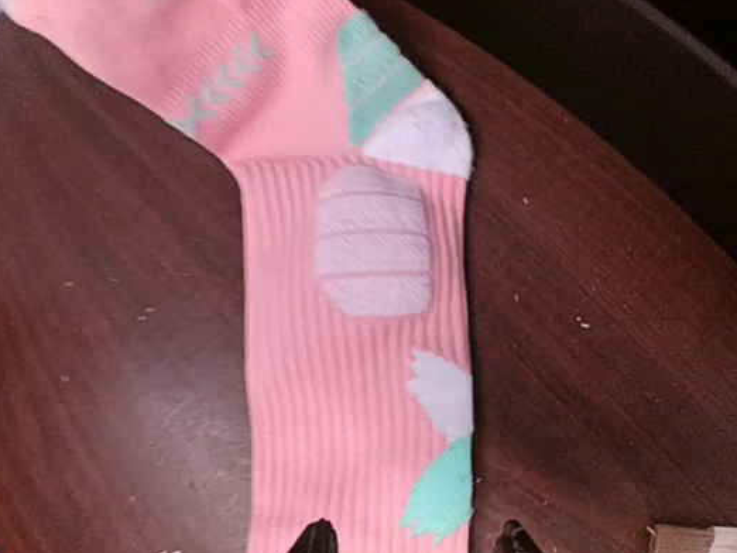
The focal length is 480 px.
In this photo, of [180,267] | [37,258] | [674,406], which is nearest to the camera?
[674,406]

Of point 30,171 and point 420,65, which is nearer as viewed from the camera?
point 420,65

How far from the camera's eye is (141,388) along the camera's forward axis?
0.20m

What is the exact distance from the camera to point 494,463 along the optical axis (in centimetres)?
16.2

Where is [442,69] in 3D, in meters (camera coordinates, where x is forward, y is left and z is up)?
(0.203, -0.032, 0.094)

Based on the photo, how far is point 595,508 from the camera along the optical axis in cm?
15.0

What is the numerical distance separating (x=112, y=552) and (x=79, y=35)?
221 millimetres

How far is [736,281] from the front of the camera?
0.16 meters

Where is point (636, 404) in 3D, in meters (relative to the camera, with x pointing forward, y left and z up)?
(0.156, -0.100, -0.048)

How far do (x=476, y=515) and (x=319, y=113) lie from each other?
16.7 centimetres

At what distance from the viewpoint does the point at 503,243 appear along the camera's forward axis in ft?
0.59

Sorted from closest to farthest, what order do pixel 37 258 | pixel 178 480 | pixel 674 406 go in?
pixel 674 406 → pixel 178 480 → pixel 37 258

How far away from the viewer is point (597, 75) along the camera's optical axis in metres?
0.15

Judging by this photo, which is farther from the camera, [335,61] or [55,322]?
[55,322]

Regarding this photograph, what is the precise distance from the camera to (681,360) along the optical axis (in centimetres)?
15.6

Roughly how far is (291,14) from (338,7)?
0.061 ft

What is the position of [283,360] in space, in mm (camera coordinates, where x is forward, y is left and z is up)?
(175, 32, -31)

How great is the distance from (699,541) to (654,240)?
0.12 m

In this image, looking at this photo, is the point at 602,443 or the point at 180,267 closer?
the point at 602,443

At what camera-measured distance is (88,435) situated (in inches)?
7.74

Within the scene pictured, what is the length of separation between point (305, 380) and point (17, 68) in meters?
0.34

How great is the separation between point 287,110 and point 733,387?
213 millimetres

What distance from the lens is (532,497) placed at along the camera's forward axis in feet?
0.51
